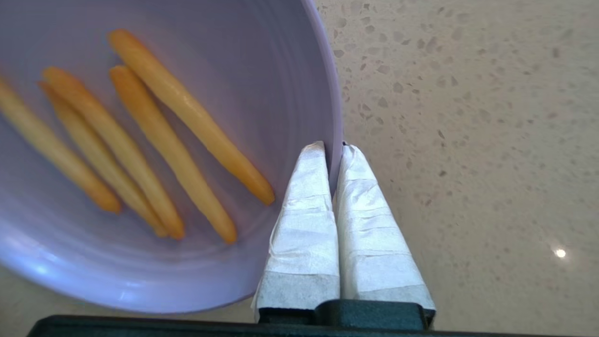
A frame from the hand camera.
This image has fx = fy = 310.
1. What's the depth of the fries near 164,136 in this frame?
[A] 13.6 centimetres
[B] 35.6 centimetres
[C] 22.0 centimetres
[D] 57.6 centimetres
[A]
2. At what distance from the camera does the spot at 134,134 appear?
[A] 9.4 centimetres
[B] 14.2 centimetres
[B]
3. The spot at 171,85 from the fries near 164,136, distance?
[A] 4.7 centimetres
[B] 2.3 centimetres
[B]
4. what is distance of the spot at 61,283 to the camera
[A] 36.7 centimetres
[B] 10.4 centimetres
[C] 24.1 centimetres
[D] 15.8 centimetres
[D]
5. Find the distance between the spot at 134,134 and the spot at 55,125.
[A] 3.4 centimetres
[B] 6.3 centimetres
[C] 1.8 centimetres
[A]
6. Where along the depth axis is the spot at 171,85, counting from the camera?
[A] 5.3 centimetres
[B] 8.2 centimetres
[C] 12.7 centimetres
[C]
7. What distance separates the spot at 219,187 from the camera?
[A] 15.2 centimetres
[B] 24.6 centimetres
[A]
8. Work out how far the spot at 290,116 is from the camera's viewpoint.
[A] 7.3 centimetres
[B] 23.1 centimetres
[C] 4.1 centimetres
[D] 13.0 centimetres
[D]
